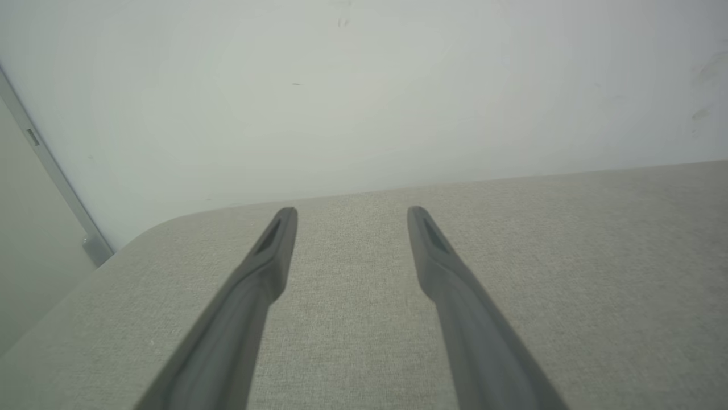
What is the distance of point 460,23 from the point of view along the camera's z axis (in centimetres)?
48.5

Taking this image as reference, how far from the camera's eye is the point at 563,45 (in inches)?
19.66

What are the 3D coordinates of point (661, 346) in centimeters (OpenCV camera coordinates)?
(20.4, 10.3, 17.6)

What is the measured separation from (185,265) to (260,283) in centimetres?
32.1

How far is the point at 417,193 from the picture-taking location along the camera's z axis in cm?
41.5

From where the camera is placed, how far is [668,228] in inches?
10.69

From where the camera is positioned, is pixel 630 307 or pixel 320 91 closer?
pixel 630 307

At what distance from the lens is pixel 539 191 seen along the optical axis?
1.226 feet

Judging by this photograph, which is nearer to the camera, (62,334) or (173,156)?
(62,334)

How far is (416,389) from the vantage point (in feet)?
0.58

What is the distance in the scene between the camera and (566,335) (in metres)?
0.19

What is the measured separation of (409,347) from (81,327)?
12.85 inches

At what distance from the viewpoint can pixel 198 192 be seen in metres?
0.66

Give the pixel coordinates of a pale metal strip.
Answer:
[50, 171]

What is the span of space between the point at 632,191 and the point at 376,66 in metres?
0.44

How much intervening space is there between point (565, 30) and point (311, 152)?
1.758 feet

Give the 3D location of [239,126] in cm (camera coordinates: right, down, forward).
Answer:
(-26.2, -14.8, 58.1)

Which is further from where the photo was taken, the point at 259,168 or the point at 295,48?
the point at 259,168
